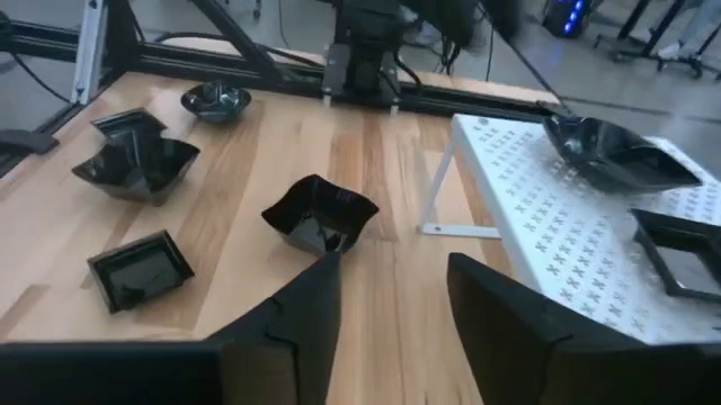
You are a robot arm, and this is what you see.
Does the camera see the spot at pixel column 106, row 198 from a shorter distance than the spot at pixel column 525, row 101?
yes
What's the distance to the spot at pixel column 603, row 136 from the camera position? Use centimeters.
The spot at pixel column 603, row 136 is at a depth of 28 centimetres.
Range to the spot at pixel column 686, row 69? Use centimeters.
The camera sees the spot at pixel column 686, row 69 at a depth of 419 centimetres.
What's the depth of the spot at pixel column 265, row 116 in this frame? Use centimeters.
The spot at pixel column 265, row 116 appears at a camera distance of 52 centimetres.
The spot at pixel column 416, row 383 — depth? Use centimeters.
The distance from the camera to the spot at pixel column 416, row 383 is 28 centimetres.
Find the distance between the spot at pixel column 215, row 195 and the camera. Use centimeters.
From the viewpoint of this photo, the spot at pixel column 215, row 195 is 39 centimetres away.
